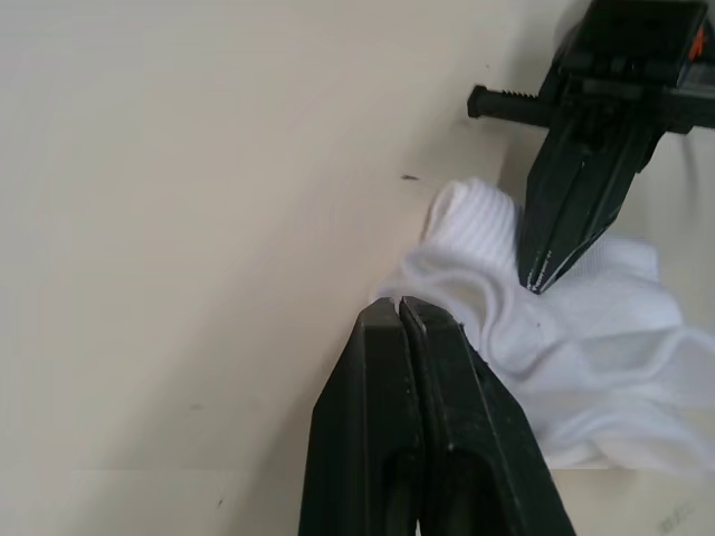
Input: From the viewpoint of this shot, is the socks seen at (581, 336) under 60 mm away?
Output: no
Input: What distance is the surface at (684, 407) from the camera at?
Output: 13.3 cm
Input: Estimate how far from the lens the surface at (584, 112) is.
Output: 15.4 cm
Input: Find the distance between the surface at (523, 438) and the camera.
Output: 6.1 cm
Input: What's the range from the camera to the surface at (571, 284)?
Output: 14.7 cm
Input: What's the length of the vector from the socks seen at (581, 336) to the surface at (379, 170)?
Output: 10.8 cm
